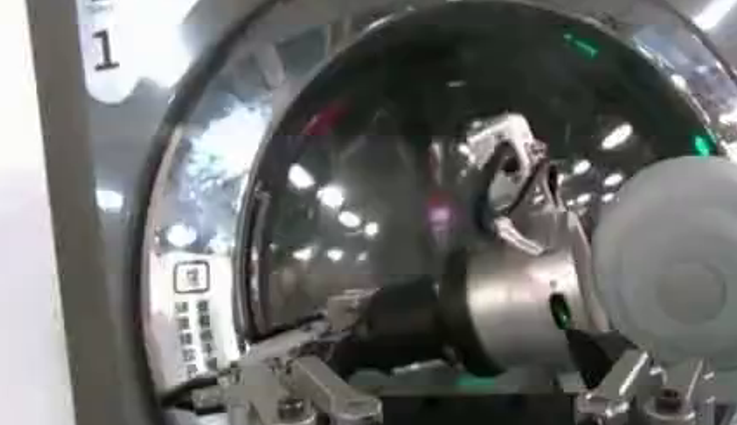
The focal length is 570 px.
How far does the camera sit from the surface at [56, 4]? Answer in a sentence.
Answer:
The surface at [56, 4] sits about 0.480m away.
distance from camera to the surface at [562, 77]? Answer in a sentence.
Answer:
I'd estimate 0.495m.
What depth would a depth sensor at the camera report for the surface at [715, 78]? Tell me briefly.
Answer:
0.490m from the camera.
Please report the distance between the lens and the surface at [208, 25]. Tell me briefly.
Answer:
Estimated at 0.470m.
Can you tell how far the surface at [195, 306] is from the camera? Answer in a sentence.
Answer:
It's about 0.424m away.
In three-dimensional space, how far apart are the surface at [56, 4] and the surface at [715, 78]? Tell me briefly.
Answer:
roughly 0.563m
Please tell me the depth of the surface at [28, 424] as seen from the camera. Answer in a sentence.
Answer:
It's roughly 0.447m from the lens.
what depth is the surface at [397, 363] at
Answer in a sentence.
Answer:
It's about 0.295m away.
